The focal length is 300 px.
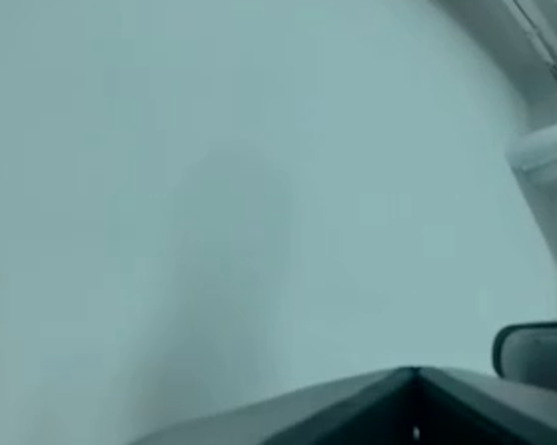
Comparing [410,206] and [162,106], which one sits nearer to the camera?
[162,106]

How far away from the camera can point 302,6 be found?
762 mm

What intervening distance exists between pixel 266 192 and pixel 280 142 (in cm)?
11.9

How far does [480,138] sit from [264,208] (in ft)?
3.014

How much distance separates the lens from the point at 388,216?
716 mm

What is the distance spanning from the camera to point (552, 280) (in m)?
0.993

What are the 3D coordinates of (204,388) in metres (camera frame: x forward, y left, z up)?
(0.498, 0.138, -0.271)

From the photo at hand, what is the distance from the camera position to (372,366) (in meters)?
0.605

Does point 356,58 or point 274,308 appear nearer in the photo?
point 274,308

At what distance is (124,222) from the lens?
0.521 metres

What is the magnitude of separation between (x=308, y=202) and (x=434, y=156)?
18.88 inches

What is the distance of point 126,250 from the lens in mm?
513

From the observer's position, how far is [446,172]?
0.839 metres

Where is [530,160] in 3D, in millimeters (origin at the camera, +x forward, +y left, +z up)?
(955, -1031, 282)

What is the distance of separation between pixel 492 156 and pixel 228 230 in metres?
1.045

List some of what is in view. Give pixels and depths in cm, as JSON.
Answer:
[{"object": "pale wall", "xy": [152, 114], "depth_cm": 57.2}]

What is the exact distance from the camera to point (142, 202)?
0.538 m

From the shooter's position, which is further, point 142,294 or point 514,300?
point 514,300
